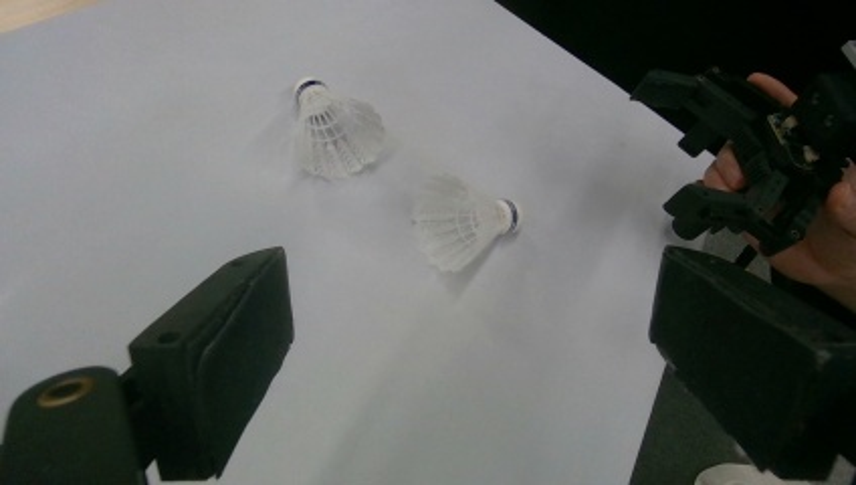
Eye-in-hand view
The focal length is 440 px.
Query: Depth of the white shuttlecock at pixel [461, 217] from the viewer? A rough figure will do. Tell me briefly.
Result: Somewhere near 326 mm.
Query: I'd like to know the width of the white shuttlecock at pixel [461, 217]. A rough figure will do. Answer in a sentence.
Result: I'd estimate 58 mm.
